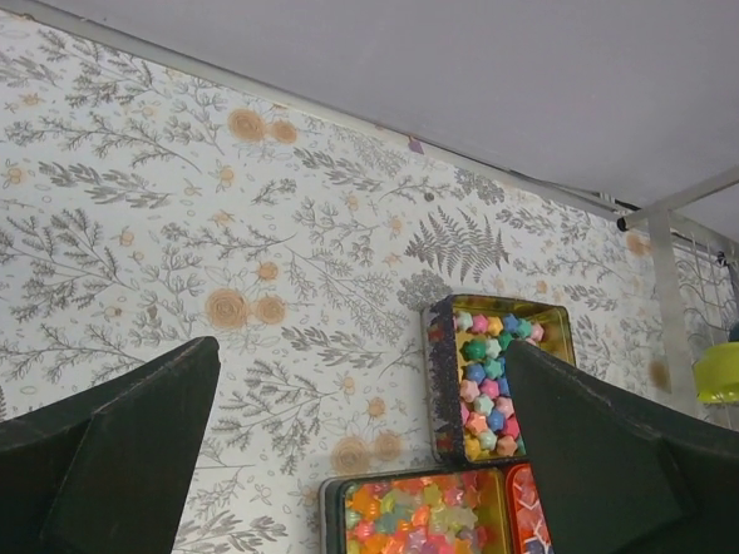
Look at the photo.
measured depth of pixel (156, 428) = 10.5 centimetres
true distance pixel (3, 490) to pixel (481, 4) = 52.5 centimetres
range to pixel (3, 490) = 6.1 centimetres
